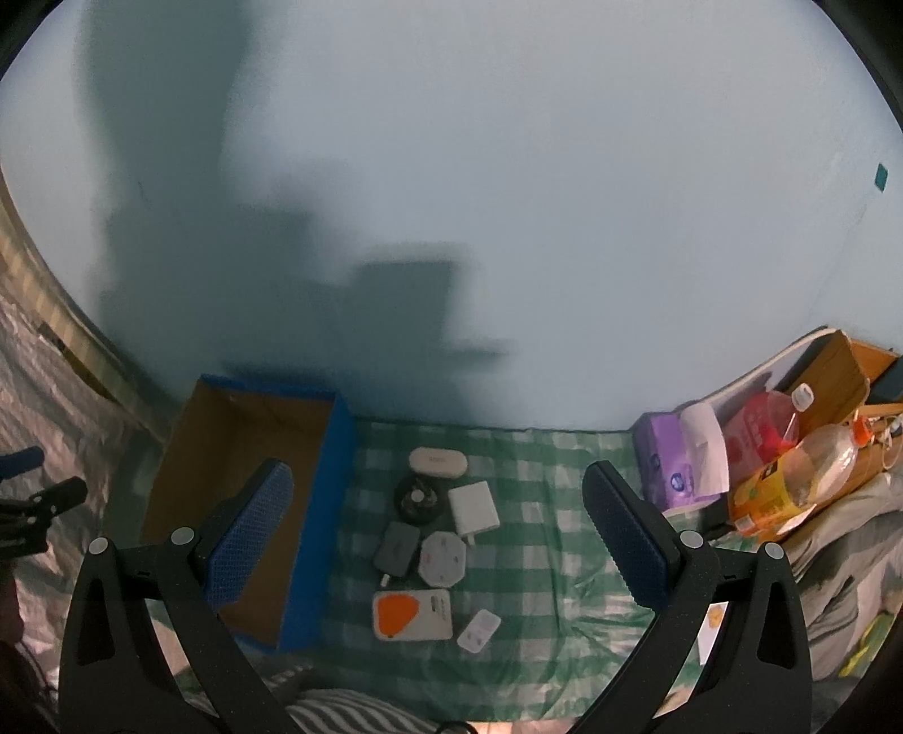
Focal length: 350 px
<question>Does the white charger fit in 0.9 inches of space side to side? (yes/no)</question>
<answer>No.</answer>
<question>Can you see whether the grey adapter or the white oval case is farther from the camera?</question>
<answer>white oval case</answer>
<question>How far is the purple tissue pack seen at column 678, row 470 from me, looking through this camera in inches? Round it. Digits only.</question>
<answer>14</answer>
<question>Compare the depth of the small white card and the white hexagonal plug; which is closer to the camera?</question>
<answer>small white card</answer>
